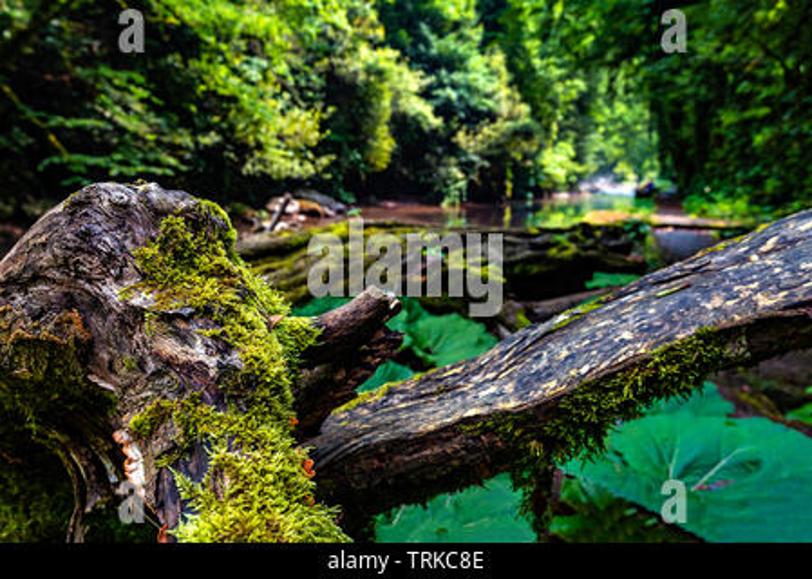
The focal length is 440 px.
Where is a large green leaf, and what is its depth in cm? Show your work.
Position in the image: (460, 518)
Endpoints: (377, 527), (518, 511)
Span in pixels = √((518 - 377)² + (527 - 511)²) = 142 px
Actual span ≈ 25.8 cm
Depth = focal length · actual span / span in pixels = 440 · 25.8 / 142 = 79.9 cm
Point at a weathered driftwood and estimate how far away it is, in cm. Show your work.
Position in the image: (519, 250)
Endpoints: (241, 254), (642, 254)
Span in pixels = 642 - 241 = 401 px
Actual span ≈ 181.1 cm
Depth = focal length · actual span / span in pixels = 440 · 181.1 / 401 = 198.7 cm
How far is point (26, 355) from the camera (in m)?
0.581
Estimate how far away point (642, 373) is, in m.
0.589
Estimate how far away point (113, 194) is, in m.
0.608
